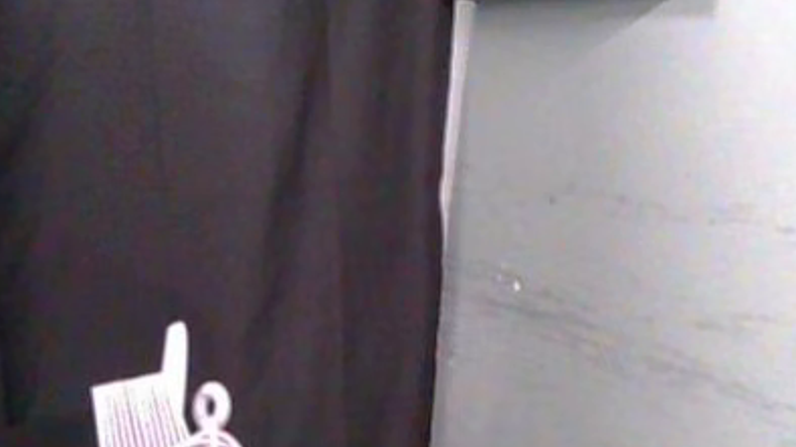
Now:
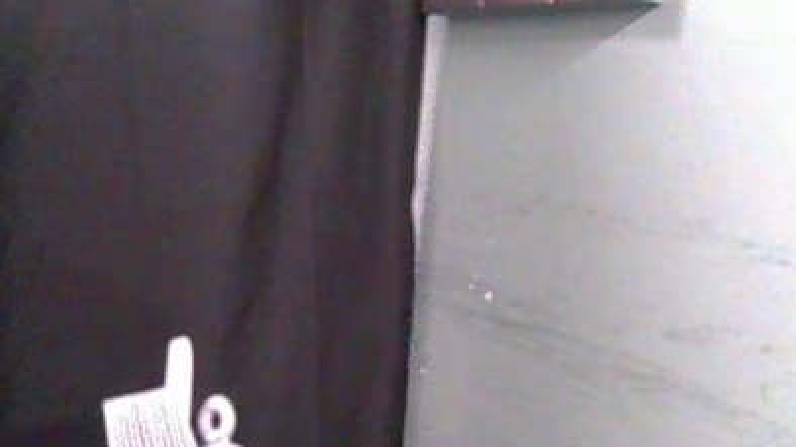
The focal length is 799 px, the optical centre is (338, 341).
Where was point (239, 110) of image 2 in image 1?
[262, 99]
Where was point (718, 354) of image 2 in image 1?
[754, 346]
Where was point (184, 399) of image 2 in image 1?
[178, 385]
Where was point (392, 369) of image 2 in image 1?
[420, 361]
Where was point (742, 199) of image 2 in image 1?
[780, 183]
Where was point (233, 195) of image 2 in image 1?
[257, 185]
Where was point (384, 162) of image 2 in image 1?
[411, 151]
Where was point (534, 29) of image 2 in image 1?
[563, 11]
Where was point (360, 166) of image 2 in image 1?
[386, 155]
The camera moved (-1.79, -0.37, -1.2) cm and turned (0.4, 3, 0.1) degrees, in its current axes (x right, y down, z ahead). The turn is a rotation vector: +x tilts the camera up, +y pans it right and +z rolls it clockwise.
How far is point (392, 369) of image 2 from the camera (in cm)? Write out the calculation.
In image 1: (420, 361)
Lens distortion: small
With the camera's turn undone = (420, 361) rotated by (-0.4, -3, -0.1) degrees = (378, 366)
Parallax in x = 378 - 392 = -14 px
Pixels from centre = 378 - 338 = 40 px
Depth = (focal length × move right - pixels from centre × move ahead) / parallax = (799 × (-1.79) - 40 × (-1.2)) / (-14) = (-1430.21 - (-48)) / (-14) = -1382.21 / (-14) = 98.7 cm
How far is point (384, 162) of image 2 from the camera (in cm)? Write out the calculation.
In image 1: (411, 151)
Lens distortion: small
With the camera's turn undone = (411, 151) rotated by (-0.4, -3, -0.1) degrees = (369, 157)
Parallax in x = 369 - 384 = -15 px
Pixels from centre = 369 - 338 = 31 px
Depth = (focal length × move right - pixels from centre × move ahead) / parallax = (799 × (-1.79) - 31 × (-1.2)) / (-15) = (-1430.21 - (-37.2)) / (-15) = -1393.01 / (-15) = 92.9 cm
